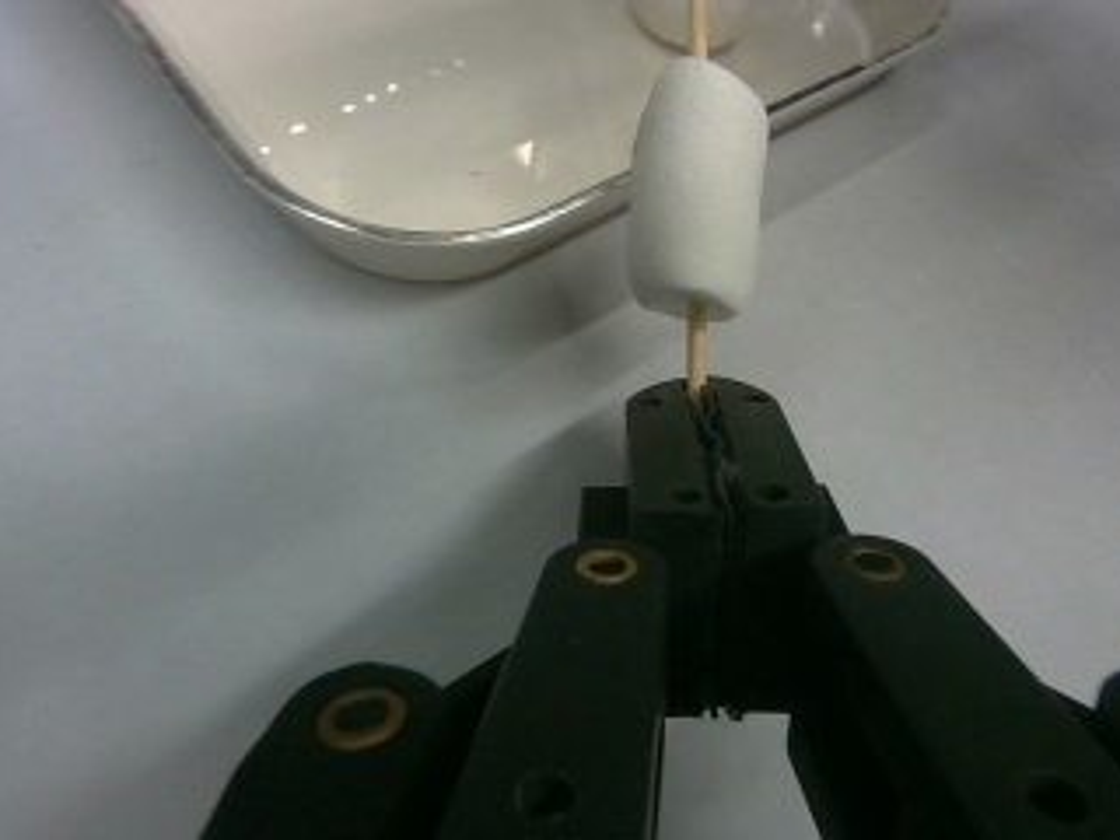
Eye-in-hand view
1. Sanity check: how long is the white cylindrical marshmallow at (x=701, y=127) really? Write numbers in words.
three centimetres
